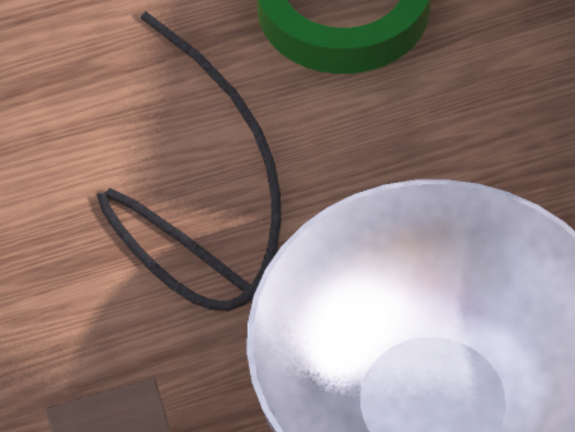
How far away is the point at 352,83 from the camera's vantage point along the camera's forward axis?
965mm

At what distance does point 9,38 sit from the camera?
0.993 m

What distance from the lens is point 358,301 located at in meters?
0.858

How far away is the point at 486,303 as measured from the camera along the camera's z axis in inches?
33.79

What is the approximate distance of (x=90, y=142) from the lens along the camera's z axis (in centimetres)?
94.5

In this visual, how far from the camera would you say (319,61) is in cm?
96.3

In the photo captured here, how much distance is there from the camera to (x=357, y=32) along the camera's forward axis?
0.956 meters

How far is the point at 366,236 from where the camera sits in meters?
0.850

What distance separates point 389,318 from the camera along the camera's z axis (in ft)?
2.829
